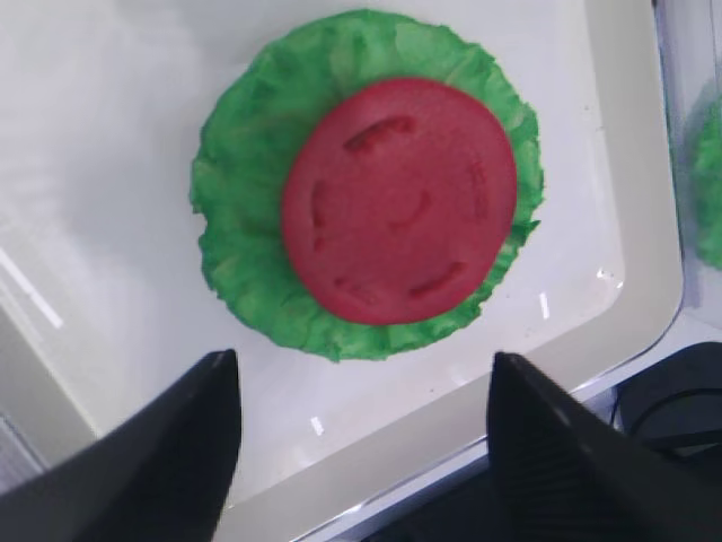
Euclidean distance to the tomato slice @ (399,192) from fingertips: 7 cm
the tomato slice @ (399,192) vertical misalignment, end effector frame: 2 cm up
